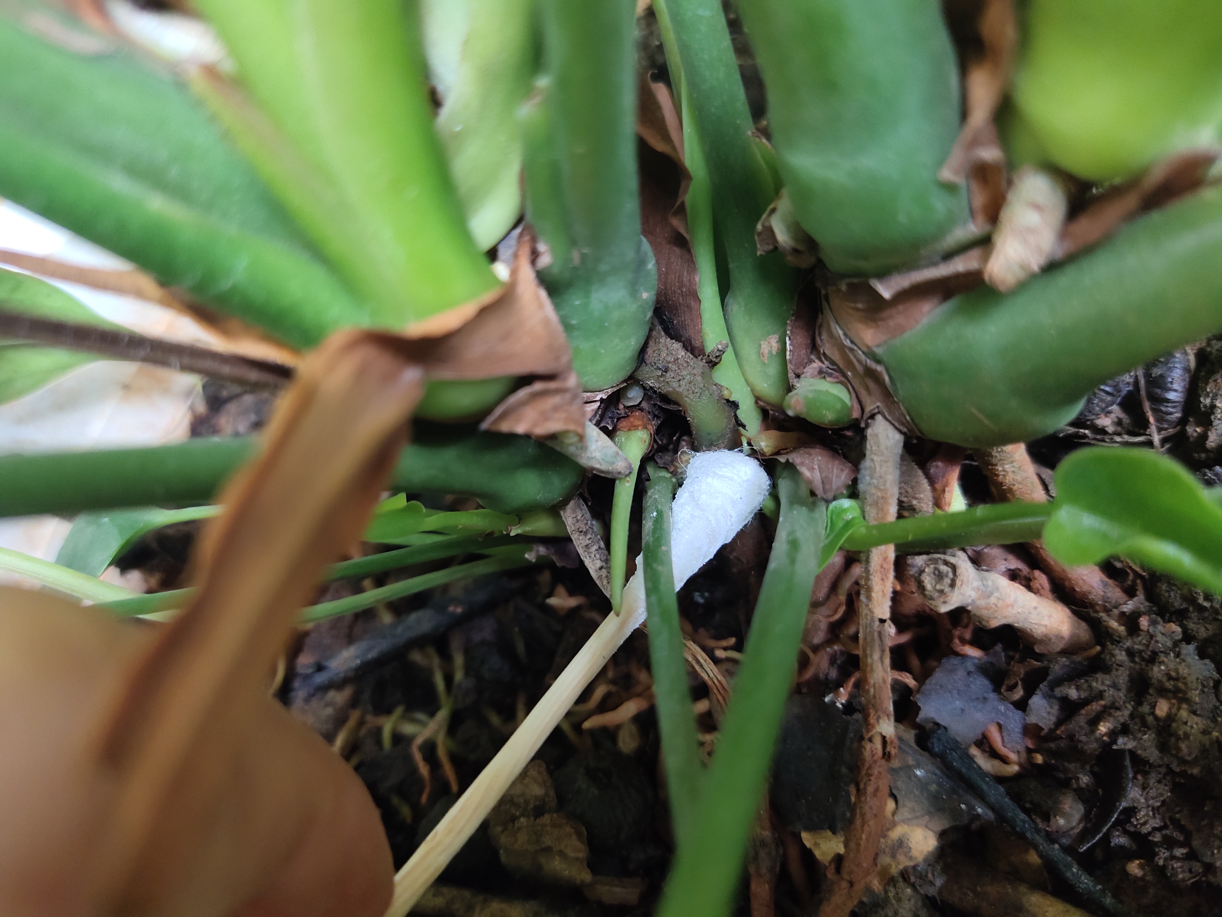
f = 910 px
Ignore everything else; how wide is the piece of bark near [999, 603] (metres)?
Answer: 0.004 m.
Kindly provide the distance between the piece of bark near [999, 603] and the dried brown leaf near [670, 250]. Use metres.
Answer: 0.035 m.
What's the camera's distance to the dried brown leaf near [670, 250] (metres)?
Answer: 0.066 m.
